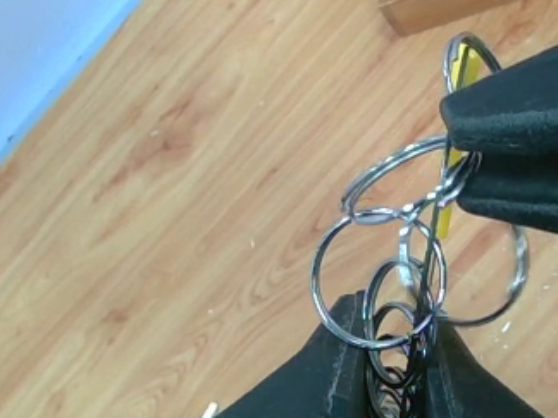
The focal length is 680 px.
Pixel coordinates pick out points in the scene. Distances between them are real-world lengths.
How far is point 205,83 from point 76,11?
176 millimetres

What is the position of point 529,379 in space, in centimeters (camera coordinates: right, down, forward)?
(16.4, 11.2, 41.9)

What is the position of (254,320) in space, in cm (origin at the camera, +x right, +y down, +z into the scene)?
(-1.8, 8.9, 54.1)

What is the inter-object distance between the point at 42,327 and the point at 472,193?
24.32 inches

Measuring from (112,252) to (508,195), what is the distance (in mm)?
575

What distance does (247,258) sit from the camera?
0.561m

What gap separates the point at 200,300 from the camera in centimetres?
57.2

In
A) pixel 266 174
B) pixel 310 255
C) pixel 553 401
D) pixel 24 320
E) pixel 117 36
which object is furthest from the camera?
pixel 117 36

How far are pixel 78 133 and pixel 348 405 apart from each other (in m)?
0.655

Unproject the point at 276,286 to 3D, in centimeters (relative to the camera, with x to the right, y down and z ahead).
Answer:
(-0.1, 6.1, 53.8)

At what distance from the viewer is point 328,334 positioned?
119 millimetres

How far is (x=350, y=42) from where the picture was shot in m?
0.570

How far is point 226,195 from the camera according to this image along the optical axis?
0.589 metres

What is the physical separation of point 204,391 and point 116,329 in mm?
110

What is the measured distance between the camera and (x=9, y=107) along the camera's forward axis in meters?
0.747

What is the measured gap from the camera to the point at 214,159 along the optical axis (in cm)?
60.8

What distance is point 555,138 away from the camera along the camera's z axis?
0.082m

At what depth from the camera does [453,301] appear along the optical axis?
1.511 feet

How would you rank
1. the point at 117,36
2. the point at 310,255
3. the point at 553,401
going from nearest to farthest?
the point at 553,401
the point at 310,255
the point at 117,36

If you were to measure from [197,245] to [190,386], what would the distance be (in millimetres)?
117

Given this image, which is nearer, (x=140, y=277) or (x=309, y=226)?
(x=309, y=226)

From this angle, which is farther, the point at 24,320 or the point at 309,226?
the point at 24,320

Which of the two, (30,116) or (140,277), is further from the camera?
(30,116)
